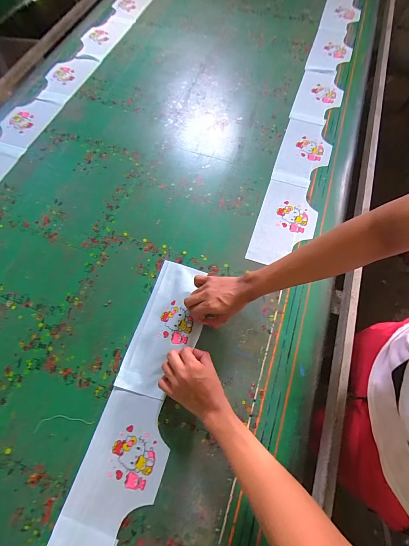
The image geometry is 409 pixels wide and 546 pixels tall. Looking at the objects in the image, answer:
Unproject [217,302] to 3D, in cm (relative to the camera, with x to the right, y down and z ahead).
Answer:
(2.7, 6.0, 53.6)

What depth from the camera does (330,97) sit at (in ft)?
3.03

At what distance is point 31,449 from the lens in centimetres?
51.7

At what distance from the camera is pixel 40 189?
786 mm

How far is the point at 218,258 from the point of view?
0.67 meters

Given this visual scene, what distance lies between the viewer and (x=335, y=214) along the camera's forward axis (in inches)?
29.58

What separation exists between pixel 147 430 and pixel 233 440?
0.649 feet

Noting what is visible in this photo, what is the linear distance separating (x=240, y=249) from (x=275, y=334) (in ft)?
0.75

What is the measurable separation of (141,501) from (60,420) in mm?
223

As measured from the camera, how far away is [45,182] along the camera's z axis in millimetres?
802

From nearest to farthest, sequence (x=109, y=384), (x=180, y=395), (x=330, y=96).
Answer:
(x=180, y=395)
(x=109, y=384)
(x=330, y=96)

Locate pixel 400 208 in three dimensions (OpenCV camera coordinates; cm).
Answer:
(28.6, -9.4, 37.8)

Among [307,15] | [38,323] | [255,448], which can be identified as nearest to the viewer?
[255,448]

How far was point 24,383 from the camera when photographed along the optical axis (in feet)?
1.85

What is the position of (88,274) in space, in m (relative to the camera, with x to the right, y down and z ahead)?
(-0.296, 0.004, 0.661)

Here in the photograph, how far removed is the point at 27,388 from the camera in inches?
21.98

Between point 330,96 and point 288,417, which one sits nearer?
point 288,417

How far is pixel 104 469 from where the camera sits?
49.7cm

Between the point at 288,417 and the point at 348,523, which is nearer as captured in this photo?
the point at 288,417

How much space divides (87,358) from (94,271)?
214mm

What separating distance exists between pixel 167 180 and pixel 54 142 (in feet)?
1.47

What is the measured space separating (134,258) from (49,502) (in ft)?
1.69

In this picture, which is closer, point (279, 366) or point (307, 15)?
point (279, 366)
